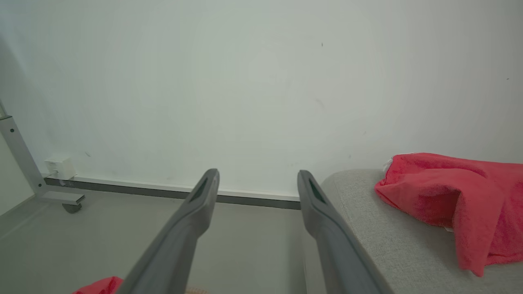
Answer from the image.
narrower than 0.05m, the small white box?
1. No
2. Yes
1

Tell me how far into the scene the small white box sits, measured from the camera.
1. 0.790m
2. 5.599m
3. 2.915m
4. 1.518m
1

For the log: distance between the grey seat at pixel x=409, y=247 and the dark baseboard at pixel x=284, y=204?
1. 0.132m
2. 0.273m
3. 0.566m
3

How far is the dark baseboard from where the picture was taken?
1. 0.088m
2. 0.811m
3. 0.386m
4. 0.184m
2

